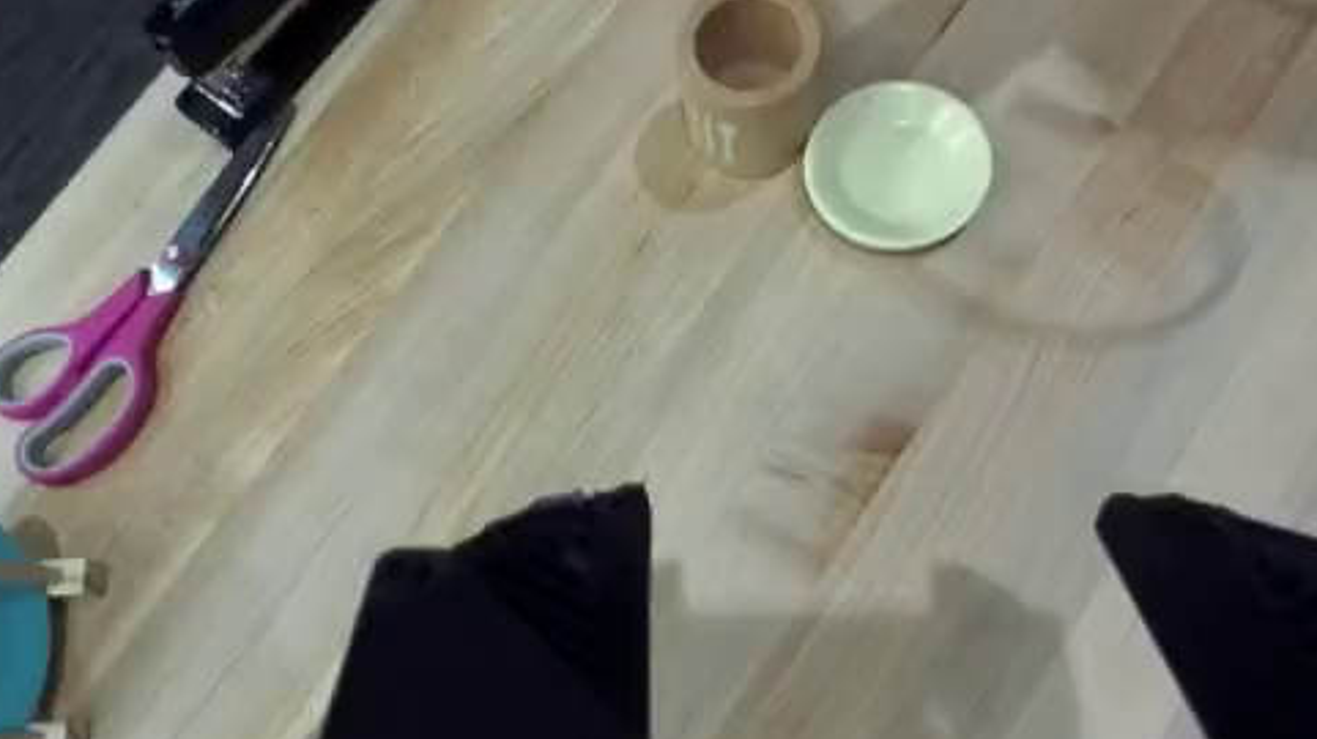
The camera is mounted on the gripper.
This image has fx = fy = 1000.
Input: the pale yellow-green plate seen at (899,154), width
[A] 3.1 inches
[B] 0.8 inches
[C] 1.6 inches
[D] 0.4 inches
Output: [A] 3.1 inches
